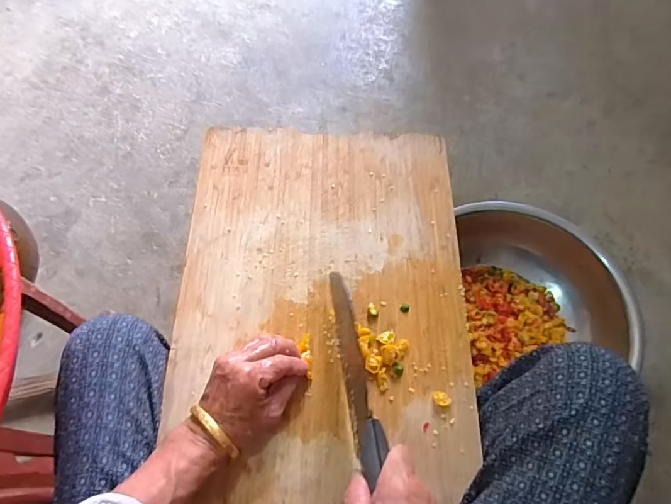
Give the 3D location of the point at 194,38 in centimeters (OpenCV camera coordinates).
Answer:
(-34.2, -51.6, 111.0)

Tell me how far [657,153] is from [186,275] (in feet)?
3.266

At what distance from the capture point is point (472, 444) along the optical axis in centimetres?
45.1

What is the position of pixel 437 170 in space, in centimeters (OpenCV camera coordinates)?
(12.9, -10.4, 59.3)

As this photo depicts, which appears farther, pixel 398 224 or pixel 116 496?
pixel 398 224

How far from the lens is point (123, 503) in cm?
33.2

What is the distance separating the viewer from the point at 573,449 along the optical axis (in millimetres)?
369

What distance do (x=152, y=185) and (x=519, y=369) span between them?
30.41 inches

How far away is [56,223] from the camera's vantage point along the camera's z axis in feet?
2.927

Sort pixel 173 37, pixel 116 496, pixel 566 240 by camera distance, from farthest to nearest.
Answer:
pixel 173 37, pixel 566 240, pixel 116 496

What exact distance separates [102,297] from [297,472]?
567mm

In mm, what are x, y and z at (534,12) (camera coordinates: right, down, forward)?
(503, -607, 1199)

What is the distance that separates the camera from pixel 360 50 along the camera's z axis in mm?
1105

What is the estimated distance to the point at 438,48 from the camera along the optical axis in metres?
1.117

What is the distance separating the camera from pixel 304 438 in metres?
0.442

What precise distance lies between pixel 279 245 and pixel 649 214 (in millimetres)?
796

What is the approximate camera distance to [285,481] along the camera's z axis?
424mm

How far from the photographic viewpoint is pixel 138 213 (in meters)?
0.902

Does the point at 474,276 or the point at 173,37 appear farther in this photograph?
the point at 173,37

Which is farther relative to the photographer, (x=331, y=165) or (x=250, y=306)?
(x=331, y=165)

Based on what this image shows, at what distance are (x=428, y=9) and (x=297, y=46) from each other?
13.97 inches

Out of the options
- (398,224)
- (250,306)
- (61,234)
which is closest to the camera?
(250,306)

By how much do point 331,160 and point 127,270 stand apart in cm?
48.9
